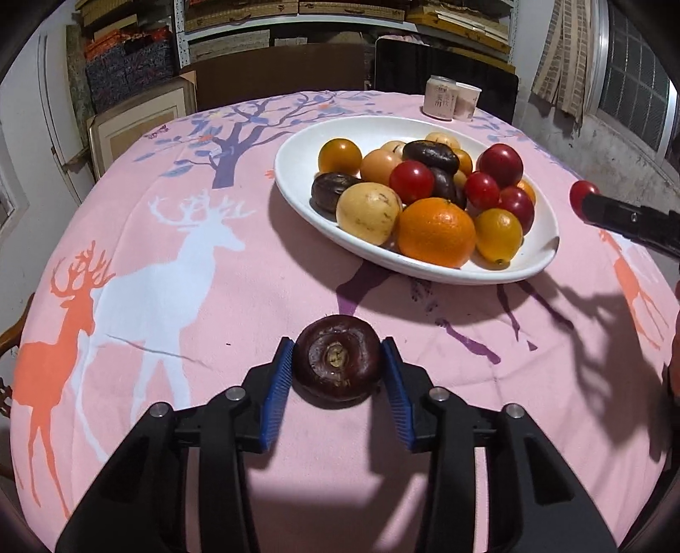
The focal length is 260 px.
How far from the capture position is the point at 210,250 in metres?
0.166

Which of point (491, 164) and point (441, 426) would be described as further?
point (491, 164)

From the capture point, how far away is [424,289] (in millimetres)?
155

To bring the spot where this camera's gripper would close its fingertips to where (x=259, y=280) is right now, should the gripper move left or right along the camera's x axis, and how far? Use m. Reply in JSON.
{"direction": "left", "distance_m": 0.047}

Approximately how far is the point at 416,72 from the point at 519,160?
286.3 centimetres

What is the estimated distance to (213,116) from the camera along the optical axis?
1.345ft

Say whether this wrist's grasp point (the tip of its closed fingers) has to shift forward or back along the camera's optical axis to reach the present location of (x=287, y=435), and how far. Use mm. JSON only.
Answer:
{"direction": "back", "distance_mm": 29}

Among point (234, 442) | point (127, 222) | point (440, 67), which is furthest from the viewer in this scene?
point (440, 67)

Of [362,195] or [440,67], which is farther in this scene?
[440,67]

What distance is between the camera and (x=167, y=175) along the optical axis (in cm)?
24.7

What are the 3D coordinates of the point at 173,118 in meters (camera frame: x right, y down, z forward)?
(-0.760, -0.757, 0.868)

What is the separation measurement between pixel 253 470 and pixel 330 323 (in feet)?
0.258

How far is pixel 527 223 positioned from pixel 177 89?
1.360m

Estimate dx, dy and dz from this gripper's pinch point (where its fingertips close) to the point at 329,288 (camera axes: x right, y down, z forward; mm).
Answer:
(-4, -30, 26)

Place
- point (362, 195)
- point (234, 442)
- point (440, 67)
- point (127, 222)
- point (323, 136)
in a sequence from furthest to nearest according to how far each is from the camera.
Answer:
point (440, 67) > point (323, 136) > point (127, 222) > point (362, 195) > point (234, 442)

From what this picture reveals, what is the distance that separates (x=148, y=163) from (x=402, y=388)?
1.339ft

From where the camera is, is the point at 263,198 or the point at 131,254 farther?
the point at 263,198

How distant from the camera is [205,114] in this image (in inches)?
16.60

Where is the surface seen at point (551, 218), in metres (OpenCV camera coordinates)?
(0.190, -0.055, 0.169)

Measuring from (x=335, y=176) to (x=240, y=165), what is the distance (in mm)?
139

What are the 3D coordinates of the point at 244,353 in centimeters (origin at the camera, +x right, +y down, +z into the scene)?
(-4.8, 3.8, 12.5)

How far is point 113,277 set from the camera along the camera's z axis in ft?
0.479

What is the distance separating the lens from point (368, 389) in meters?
0.107

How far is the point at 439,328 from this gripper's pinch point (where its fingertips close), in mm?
61

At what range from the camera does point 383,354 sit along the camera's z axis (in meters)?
0.112

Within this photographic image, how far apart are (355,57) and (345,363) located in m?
1.399

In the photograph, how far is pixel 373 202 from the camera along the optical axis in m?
0.136
